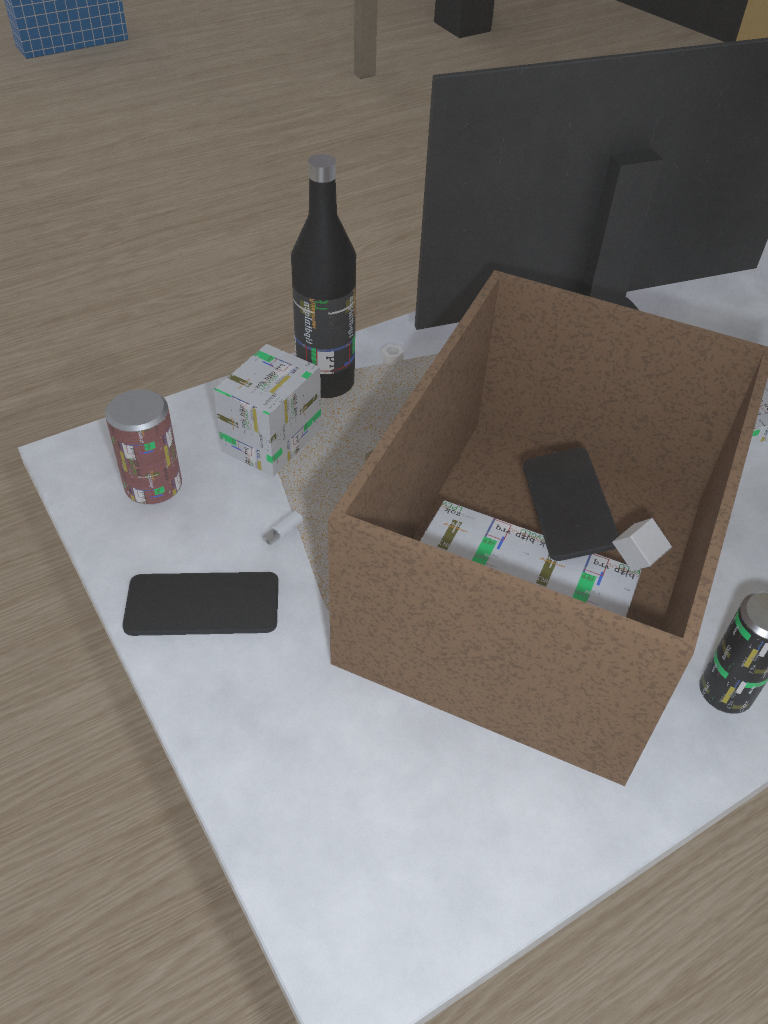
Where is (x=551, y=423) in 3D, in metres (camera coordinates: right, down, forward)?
(0.200, -0.106, 1.094)

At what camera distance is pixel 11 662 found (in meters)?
1.618

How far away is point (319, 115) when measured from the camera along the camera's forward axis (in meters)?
3.062

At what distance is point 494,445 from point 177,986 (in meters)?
0.871

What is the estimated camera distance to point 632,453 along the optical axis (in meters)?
1.074

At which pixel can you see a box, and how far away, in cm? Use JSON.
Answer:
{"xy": [269, 409], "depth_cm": 101.1}

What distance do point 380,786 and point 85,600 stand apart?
1.048m

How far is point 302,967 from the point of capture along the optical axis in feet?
2.377

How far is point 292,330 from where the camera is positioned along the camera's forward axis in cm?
228.0

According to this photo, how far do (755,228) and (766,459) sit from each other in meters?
0.322

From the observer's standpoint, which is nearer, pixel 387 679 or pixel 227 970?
pixel 387 679

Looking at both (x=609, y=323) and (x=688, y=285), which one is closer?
(x=609, y=323)

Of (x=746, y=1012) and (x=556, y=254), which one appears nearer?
(x=556, y=254)

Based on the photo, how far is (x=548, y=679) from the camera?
0.771 metres

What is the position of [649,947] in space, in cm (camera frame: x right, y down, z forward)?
(38.7, 63.5, 133.6)

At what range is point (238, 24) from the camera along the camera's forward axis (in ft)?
11.650

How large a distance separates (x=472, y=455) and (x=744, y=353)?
0.330 meters

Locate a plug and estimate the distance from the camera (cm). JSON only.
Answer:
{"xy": [283, 527], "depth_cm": 101.0}

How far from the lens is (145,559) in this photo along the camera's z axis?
99.2 centimetres
